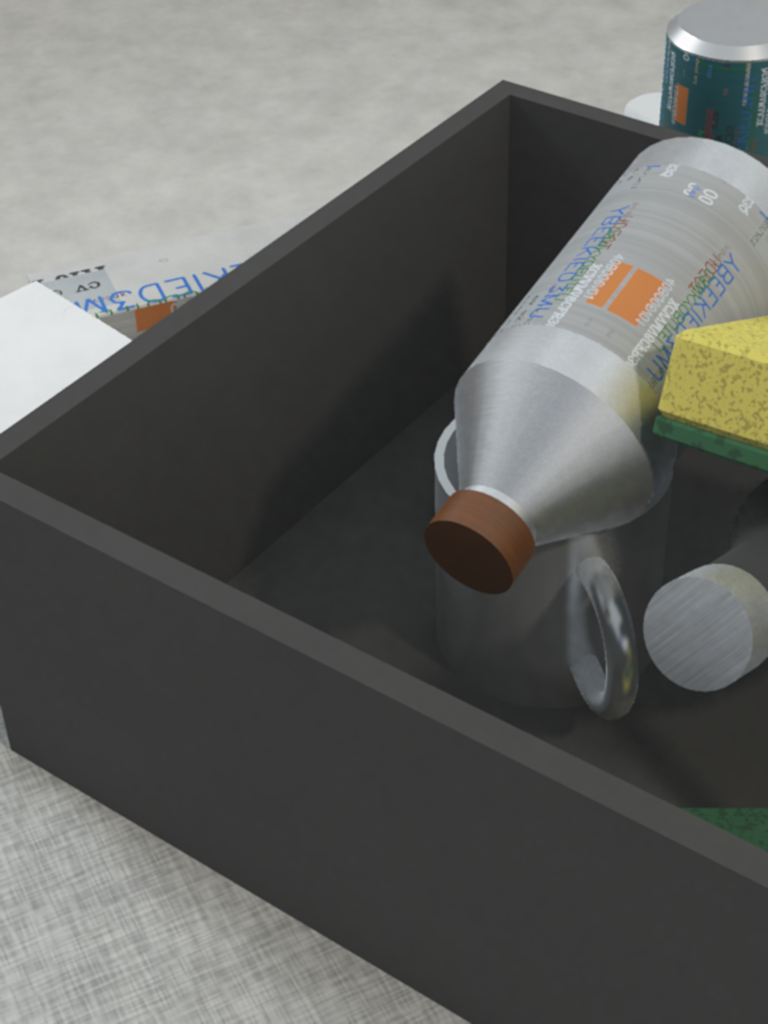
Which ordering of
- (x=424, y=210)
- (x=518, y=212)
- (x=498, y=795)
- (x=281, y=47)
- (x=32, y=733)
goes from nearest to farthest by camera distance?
(x=498, y=795)
(x=32, y=733)
(x=424, y=210)
(x=518, y=212)
(x=281, y=47)

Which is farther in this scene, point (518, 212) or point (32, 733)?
point (518, 212)

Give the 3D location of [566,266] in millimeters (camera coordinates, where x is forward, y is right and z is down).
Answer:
(545, 56, -75)

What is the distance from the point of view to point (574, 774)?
0.425 m

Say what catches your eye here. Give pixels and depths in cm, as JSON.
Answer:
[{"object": "bottle", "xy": [599, 360], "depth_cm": 51.4}]

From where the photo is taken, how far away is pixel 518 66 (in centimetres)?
267.7

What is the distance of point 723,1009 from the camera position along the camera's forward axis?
433mm

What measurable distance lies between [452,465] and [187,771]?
0.144 meters

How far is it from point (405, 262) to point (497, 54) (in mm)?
2129

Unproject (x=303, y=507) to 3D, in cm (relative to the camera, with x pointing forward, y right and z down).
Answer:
(67.9, -3.1, -0.2)

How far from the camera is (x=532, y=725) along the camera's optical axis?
1.955 ft

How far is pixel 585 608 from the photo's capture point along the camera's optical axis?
1.880 feet

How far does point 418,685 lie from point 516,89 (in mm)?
328

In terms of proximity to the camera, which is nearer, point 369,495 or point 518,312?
point 518,312

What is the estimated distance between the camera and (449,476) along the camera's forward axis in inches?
23.72

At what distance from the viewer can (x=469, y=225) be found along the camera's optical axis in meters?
0.705

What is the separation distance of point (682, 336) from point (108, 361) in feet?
0.598

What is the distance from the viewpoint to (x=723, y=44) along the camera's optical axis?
691 mm
